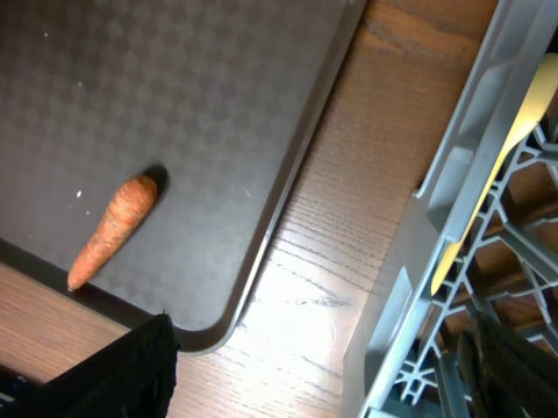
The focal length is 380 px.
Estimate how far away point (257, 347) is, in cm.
31.1
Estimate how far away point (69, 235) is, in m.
0.319
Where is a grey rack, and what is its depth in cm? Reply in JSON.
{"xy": [384, 388], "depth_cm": 18.6}
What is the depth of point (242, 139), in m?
0.274
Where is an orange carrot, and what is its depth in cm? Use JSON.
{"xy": [134, 199], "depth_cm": 27.3}
